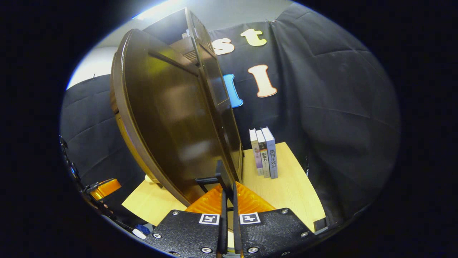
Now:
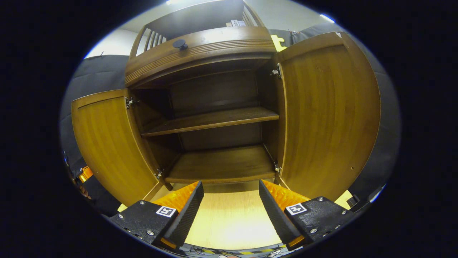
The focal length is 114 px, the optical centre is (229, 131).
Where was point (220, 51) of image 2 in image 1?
hidden
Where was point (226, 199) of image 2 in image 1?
hidden
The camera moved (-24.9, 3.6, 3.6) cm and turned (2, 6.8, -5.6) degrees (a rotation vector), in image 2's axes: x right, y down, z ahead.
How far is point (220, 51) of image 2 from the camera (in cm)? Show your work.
Match in image 1: hidden, so can't triangulate
Estimated depth: about 24.4 cm
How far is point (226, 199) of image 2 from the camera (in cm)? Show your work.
Match in image 1: hidden, so can't triangulate
Estimated depth: about 43.4 cm
